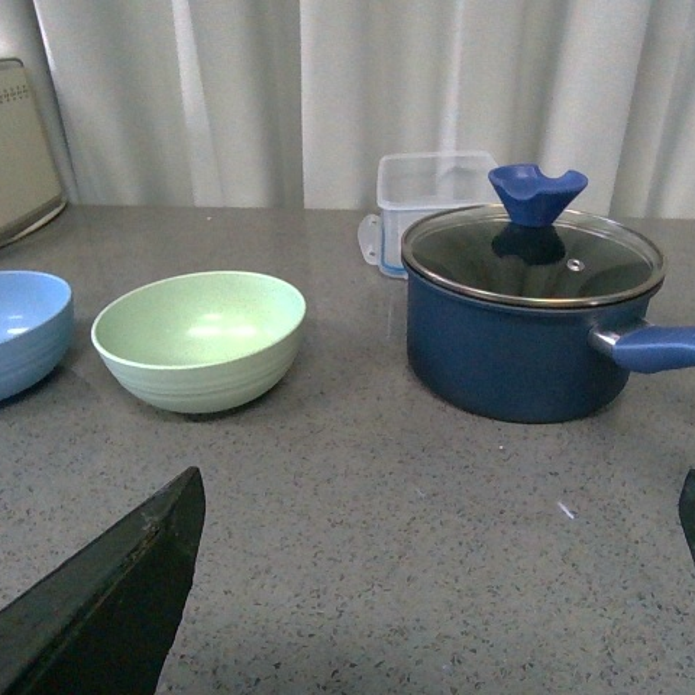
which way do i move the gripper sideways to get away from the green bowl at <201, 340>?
right

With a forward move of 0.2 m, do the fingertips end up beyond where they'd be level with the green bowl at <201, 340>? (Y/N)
N

